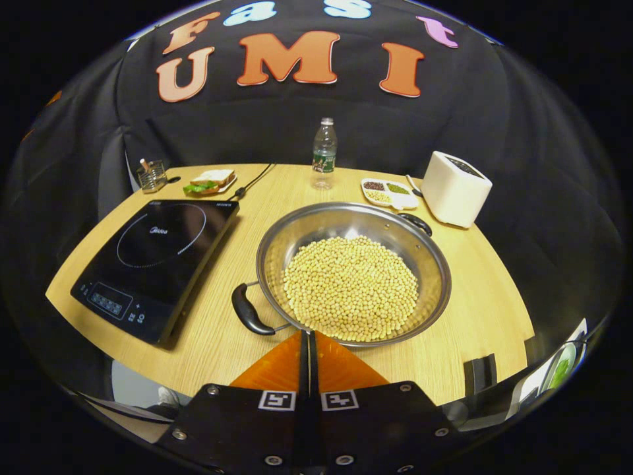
<question>What distance is pixel (443, 243) from the camera at, in cm?</question>
<answer>42.1</answer>
<question>Estimate the true distance between pixel (368, 355) and pixel (454, 278). (in cm)</question>
<answer>24.1</answer>
<question>Compute the depth of pixel (287, 149) in camera coordinates. (in cm)</question>
<answer>75.0</answer>
<question>does pixel (312, 86) sit further than 94 centimeters away from the lens
True or false?</question>
<answer>false</answer>
<question>What's the z-distance of pixel (368, 355) from the camera, in cm?</question>
<answer>22.9</answer>
